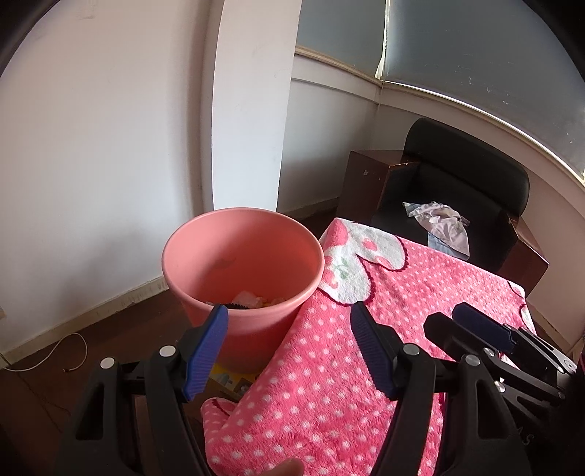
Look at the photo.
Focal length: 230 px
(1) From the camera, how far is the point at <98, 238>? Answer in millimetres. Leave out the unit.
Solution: 549
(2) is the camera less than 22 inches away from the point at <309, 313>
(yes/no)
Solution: yes
